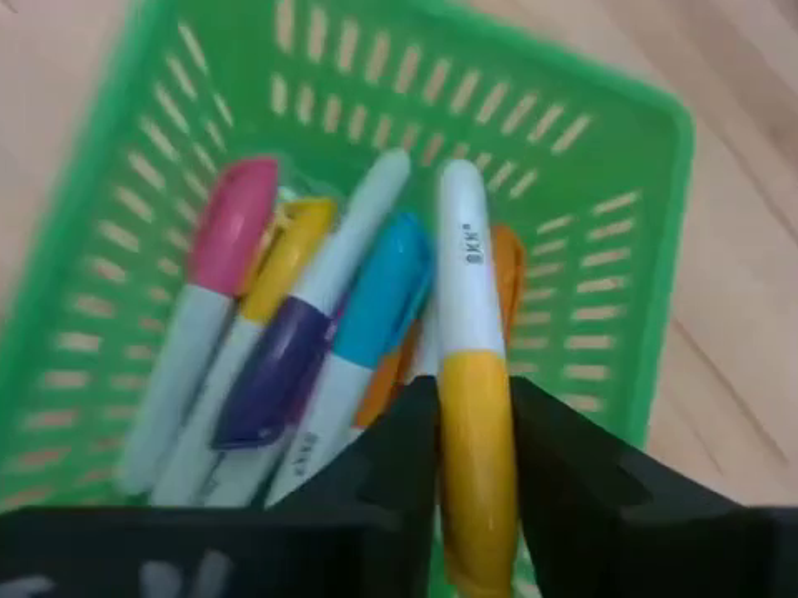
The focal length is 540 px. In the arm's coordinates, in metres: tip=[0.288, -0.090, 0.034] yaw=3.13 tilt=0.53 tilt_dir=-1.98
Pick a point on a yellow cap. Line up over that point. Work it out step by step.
Yellow cap: pixel (471, 399)
Spot straight below the gripper: (472, 392)
Error right in the picture ~ -0.007 m
Error up in the picture ~ -0.001 m
Picture right, in the arm's axes = (cos(yaw), sin(yaw)) = (cos(3.13), sin(3.13)) = (-1.000, 0.012)
Picture up, in the arm's axes = (-sin(yaw), cos(yaw)) = (-0.012, -1.000)
Move = error right * picture right + error up * picture up = -0.007 * (-1.000, 0.012) + (-0.001) * (-0.012, -1.000) = (0.007, 0.001) m
Goal = tip + move = (0.288, -0.090) + (0.007, 0.001) = (0.295, -0.089) m
Distance to move = sqrt(0.007**2 + 0.001**2) = 0.007 m
Already lined up (within 0.02 m)? 0.007 < 0.02, so yes
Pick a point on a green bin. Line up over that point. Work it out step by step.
Green bin: pixel (584, 198)
Spot straight below the gripper: (472, 392)
Error right in the picture ~ 0.035 m
Error up in the picture ~ 0.048 m
Picture right, in the arm's axes = (cos(yaw), sin(yaw)) = (cos(3.13), sin(3.13)) = (-1.000, 0.012)
Picture up, in the arm's axes = (-sin(yaw), cos(yaw)) = (-0.012, -1.000)
Move = error right * picture right + error up * picture up = 0.035 * (-1.000, 0.012) + 0.048 * (-0.012, -1.000) = (-0.036, -0.048) m
Goal = tip + move = (0.288, -0.090) + (-0.036, -0.048) = (0.252, -0.138) m
Distance to move = sqrt((-0.036)**2 + (-0.048)**2) = 0.060 m
Already lined up (within 0.02 m)? 0.060 >= 0.02, so no
